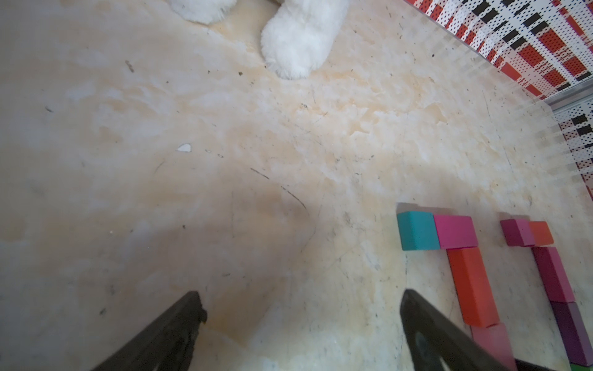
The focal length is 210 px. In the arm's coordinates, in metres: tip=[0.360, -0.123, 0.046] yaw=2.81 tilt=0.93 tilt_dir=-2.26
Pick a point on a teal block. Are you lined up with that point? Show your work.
Teal block: pixel (418, 236)
Going straight down, the gripper lands at: (273, 294)
Offset right in the image ≈ 0.117 m
Offset up in the image ≈ 0.037 m
Image right, in the arm's axes = (cos(yaw), sin(yaw)) = (cos(2.81), sin(2.81)) = (-0.946, 0.326)
Image up, in the arm's axes = (-sin(yaw), cos(yaw)) = (-0.326, -0.946)
Move = offset right × image right + offset up × image up = 0.117 × (-0.946, 0.326) + 0.037 × (-0.326, -0.946) = (-0.123, 0.003) m
Target = tip + move = (0.360, -0.123) + (-0.123, 0.003) = (0.237, -0.120) m
Distance to move = √((-0.123)² + 0.003²) = 0.123 m
Lined up (within 0.02 m)? 0.123 ≥ 0.02, so no
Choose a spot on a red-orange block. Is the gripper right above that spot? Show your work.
Red-orange block: pixel (470, 279)
Going straight down, the gripper lands at: (273, 294)
Offset right in the image ≈ 0.175 m
Offset up in the image ≈ 0.006 m
Image right, in the arm's axes = (cos(yaw), sin(yaw)) = (cos(2.81), sin(2.81)) = (-0.946, 0.326)
Image up, in the arm's axes = (-sin(yaw), cos(yaw)) = (-0.326, -0.946)
Move = offset right × image right + offset up × image up = 0.175 × (-0.946, 0.326) + 0.006 × (-0.326, -0.946) = (-0.168, 0.051) m
Target = tip + move = (0.360, -0.123) + (-0.168, 0.051) = (0.192, -0.072) m
Distance to move = √((-0.168)² + 0.051²) = 0.176 m
Lined up (within 0.02 m)? 0.176 ≥ 0.02, so no
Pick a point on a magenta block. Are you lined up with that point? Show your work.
Magenta block: pixel (456, 231)
Going straight down, the gripper lands at: (273, 294)
Offset right in the image ≈ 0.170 m
Offset up in the image ≈ 0.045 m
Image right, in the arm's axes = (cos(yaw), sin(yaw)) = (cos(2.81), sin(2.81)) = (-0.946, 0.326)
Image up, in the arm's axes = (-sin(yaw), cos(yaw)) = (-0.326, -0.946)
Move = offset right × image right + offset up × image up = 0.170 × (-0.946, 0.326) + 0.045 × (-0.326, -0.946) = (-0.175, 0.013) m
Target = tip + move = (0.360, -0.123) + (-0.175, 0.013) = (0.185, -0.110) m
Distance to move = √((-0.175)² + 0.013²) = 0.175 m
Lined up (within 0.02 m)? 0.175 ≥ 0.02, so no
